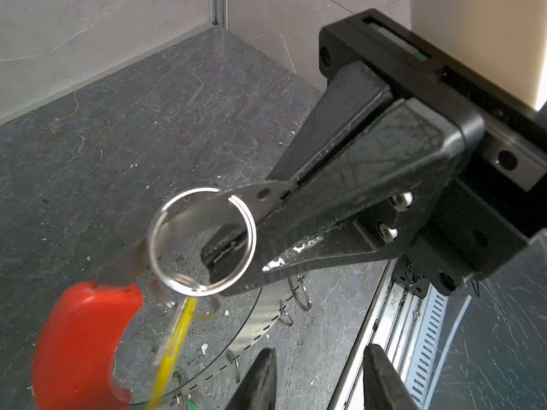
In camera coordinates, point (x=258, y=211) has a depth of 84 millimeters.
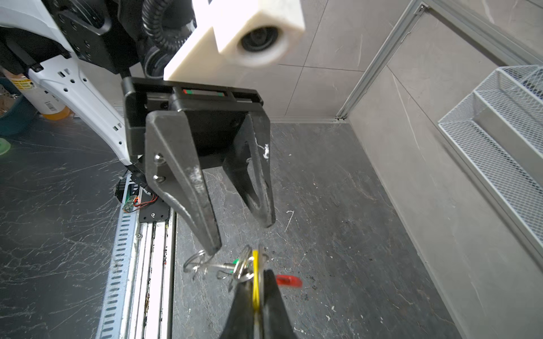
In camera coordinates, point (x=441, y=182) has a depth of 548 millimeters.
